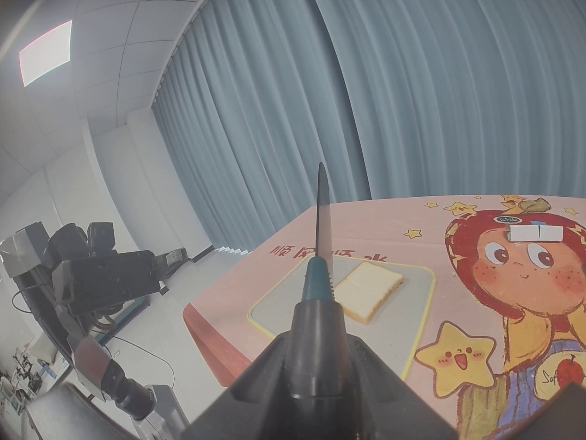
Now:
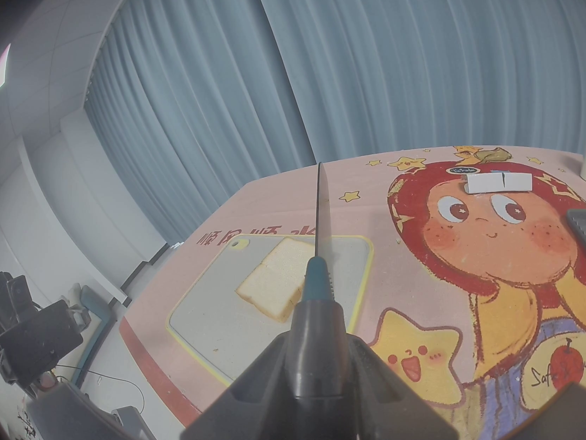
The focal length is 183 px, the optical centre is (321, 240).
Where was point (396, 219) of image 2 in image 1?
[452, 257]
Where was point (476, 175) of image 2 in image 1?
[517, 226]
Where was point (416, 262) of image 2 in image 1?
[466, 291]
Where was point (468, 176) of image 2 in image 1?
[511, 226]
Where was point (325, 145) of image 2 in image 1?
[381, 179]
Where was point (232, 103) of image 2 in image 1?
[298, 130]
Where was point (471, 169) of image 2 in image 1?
[514, 219]
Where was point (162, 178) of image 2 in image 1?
[221, 186]
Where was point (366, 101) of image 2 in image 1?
[422, 141]
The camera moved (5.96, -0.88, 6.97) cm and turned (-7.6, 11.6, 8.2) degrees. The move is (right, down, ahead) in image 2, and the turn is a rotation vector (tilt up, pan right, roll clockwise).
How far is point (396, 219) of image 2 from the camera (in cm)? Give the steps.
Same point in image 1: (452, 257)
Lens distortion: too large to triangulate
Depth by eye ≈ 22.8 cm
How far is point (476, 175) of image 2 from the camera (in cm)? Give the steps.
Same point in image 1: (517, 226)
Lens distortion: too large to triangulate
Depth by eye ≈ 20.4 cm
